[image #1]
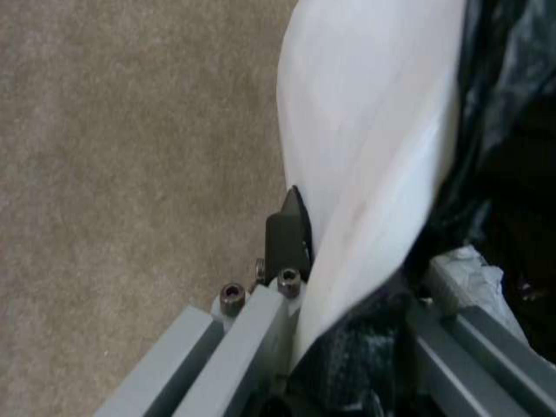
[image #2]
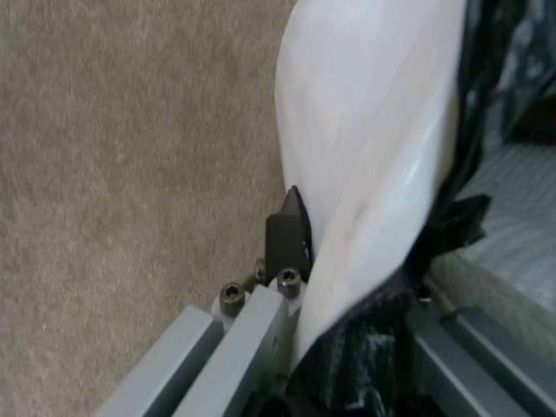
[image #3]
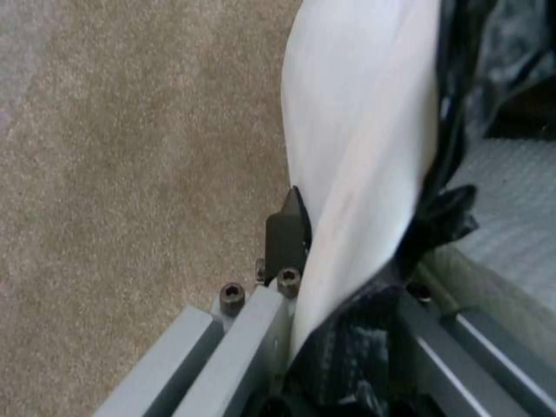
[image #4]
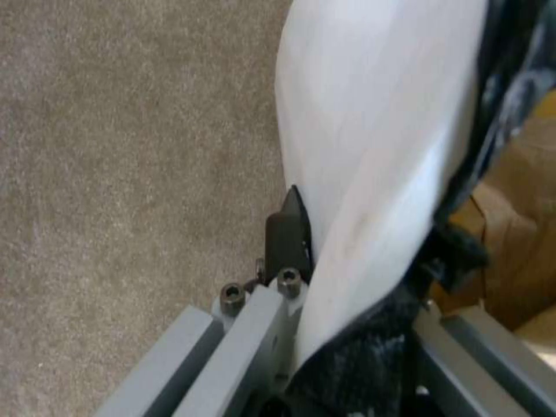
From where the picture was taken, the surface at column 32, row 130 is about 256 mm away.
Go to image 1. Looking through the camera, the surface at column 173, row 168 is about 353 mm away.
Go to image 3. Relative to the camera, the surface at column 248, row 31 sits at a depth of 325 mm.
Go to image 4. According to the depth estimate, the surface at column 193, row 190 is 320 mm from the camera.
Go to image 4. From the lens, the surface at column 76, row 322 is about 272 mm away.
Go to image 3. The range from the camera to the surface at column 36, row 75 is 265 mm.
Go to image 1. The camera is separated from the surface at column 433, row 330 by 80 mm.
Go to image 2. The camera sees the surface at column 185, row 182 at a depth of 343 mm.
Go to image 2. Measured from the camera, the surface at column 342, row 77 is 102 mm away.
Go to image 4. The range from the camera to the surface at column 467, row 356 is 72 mm.
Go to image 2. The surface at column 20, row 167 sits 276 mm from the camera.
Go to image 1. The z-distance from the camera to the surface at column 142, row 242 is 339 mm.
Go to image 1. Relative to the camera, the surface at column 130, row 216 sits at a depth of 335 mm.
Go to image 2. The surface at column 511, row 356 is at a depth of 68 mm.
